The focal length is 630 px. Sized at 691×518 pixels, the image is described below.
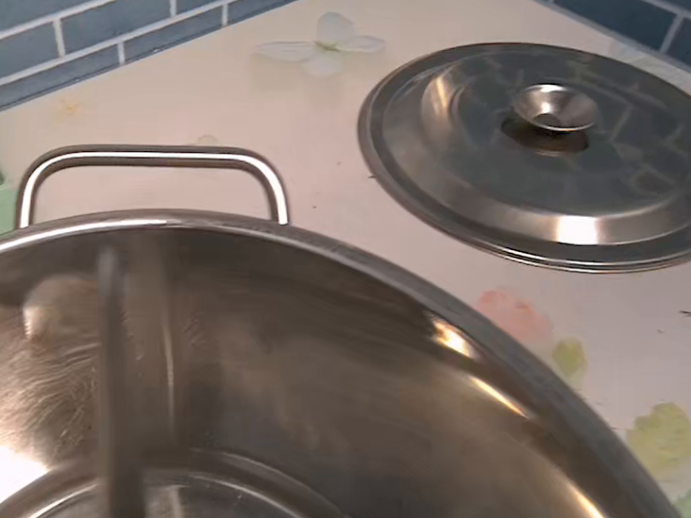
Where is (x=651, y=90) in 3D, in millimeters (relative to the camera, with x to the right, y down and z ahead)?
(222, -122, 612)

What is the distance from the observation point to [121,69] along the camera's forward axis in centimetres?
57.7

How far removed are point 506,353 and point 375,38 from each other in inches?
20.28

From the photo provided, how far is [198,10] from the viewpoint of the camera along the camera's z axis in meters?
0.648

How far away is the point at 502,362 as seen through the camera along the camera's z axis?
18.7 centimetres

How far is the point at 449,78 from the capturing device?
1.913 feet

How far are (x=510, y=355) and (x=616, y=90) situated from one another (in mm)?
465

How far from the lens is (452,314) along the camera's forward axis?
0.613ft

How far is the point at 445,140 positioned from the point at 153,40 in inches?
12.01

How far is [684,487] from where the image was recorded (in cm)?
38.4

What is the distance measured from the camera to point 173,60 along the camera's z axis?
59.6 centimetres

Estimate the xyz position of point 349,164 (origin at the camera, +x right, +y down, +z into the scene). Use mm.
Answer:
(-4, -67, 522)

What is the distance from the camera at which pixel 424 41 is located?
0.657 m
